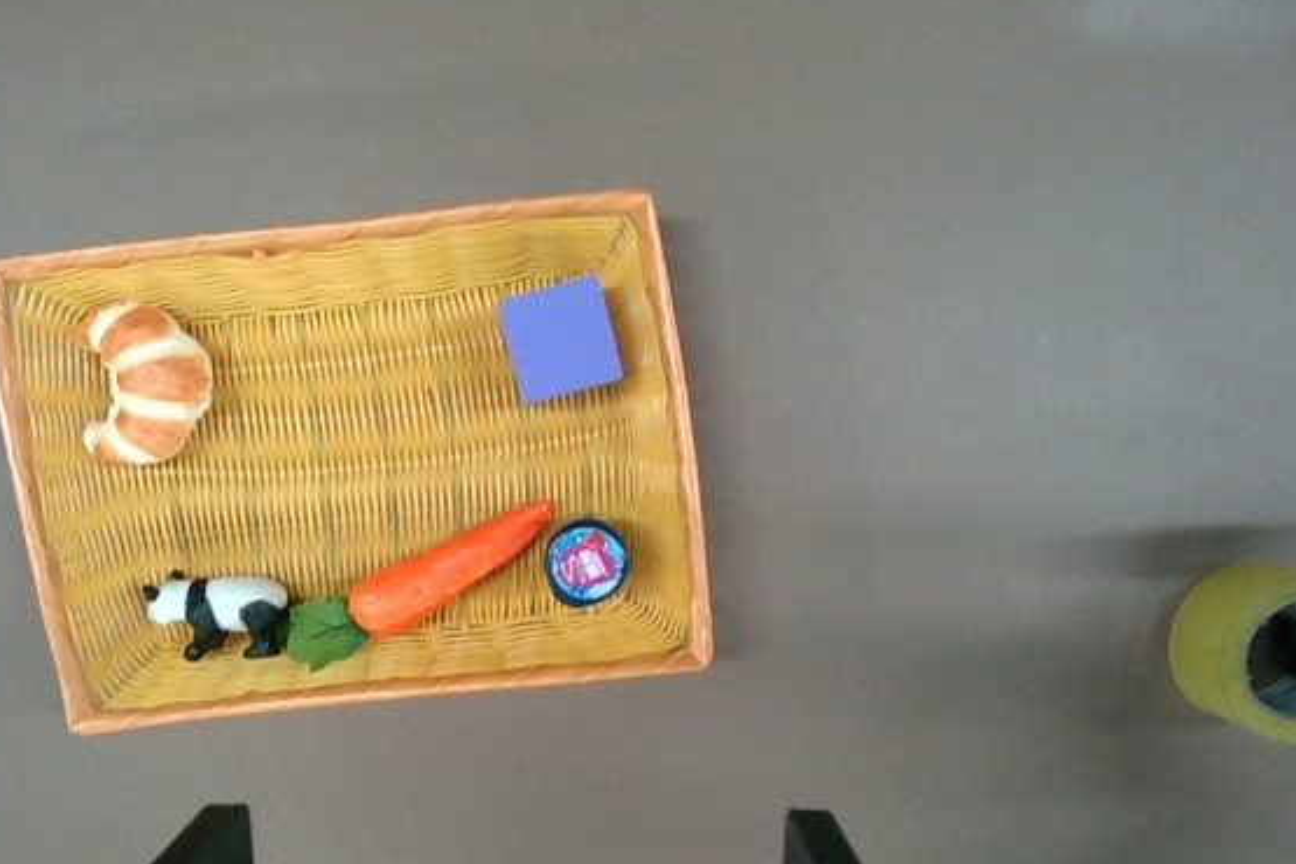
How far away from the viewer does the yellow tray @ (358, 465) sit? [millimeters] Close to 586 millimeters.
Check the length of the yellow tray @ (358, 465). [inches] About 15.7 inches, I think.
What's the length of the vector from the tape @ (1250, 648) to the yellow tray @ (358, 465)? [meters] Around 0.609 meters.
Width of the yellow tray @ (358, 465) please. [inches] roughly 10.9 inches
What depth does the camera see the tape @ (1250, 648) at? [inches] Its depth is about 23.8 inches.
